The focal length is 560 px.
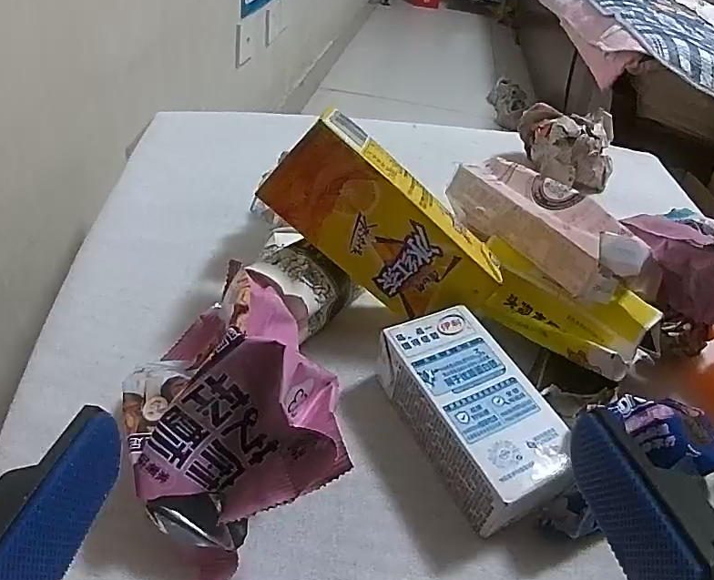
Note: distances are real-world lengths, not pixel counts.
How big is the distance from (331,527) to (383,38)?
2225 millimetres

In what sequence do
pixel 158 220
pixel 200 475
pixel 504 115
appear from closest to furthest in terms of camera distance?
pixel 200 475
pixel 158 220
pixel 504 115

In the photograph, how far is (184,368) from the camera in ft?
0.826

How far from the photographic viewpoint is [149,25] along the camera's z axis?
65.8cm

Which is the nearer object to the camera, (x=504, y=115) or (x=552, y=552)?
(x=552, y=552)

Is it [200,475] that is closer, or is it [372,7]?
[200,475]

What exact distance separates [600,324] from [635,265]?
0.038 metres

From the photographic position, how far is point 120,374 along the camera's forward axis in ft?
0.931

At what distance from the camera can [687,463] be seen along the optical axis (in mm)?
233

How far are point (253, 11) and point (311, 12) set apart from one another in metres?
0.475

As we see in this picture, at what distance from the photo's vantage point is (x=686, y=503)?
0.074 meters

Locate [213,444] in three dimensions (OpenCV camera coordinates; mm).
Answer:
(-55, 60, 205)

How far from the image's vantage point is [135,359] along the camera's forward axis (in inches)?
11.51

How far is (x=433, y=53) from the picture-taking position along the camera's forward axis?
2077 mm

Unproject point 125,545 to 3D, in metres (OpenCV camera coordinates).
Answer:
(-0.101, 0.114, 0.215)

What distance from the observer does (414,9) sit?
261.2 centimetres

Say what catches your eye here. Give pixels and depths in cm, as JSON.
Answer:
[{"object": "boxy white milk carton", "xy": [474, 421], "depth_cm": 24.2}, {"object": "crinkled glossy pink wrapper", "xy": [238, 421], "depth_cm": 20.6}, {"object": "long yellow cardboard box", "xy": [392, 229], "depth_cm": 28.9}]

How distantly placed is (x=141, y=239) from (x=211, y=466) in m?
0.212
